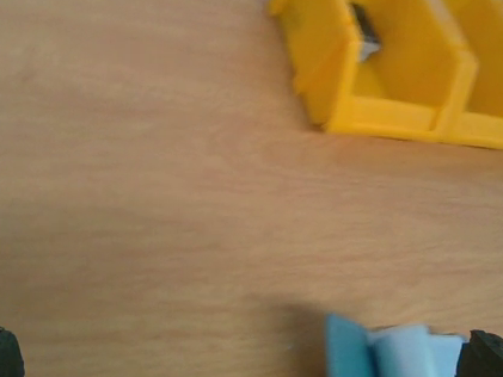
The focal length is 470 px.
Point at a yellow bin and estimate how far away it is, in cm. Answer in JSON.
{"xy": [409, 90], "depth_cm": 41.2}
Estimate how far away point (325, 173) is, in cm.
35.3
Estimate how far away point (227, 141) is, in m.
0.326
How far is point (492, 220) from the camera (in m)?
0.417
